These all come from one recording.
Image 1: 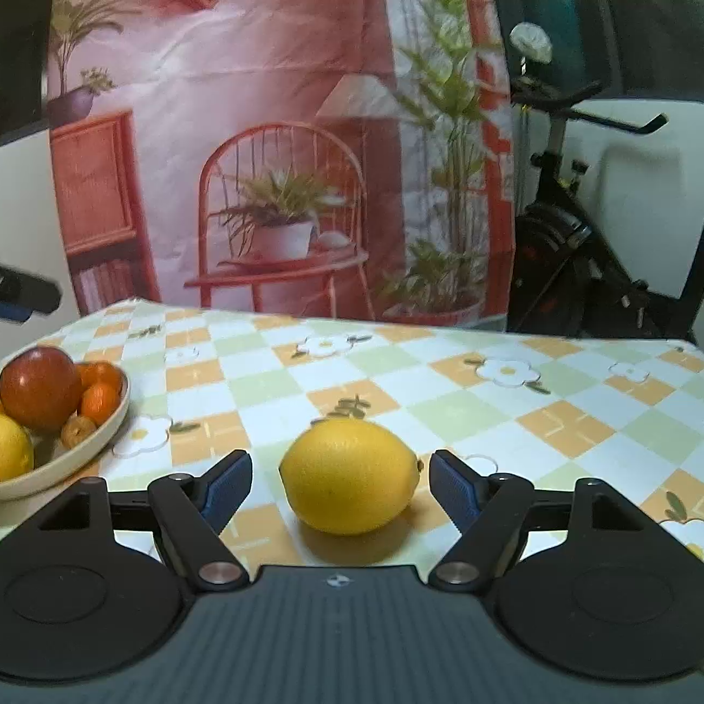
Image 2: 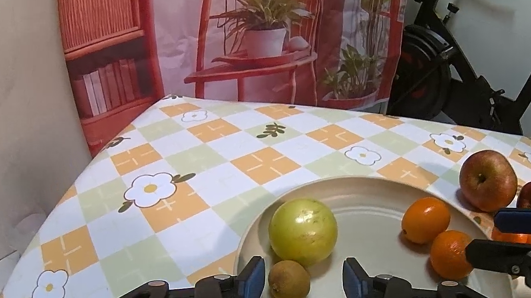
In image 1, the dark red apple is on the left.
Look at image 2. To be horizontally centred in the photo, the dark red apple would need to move left.
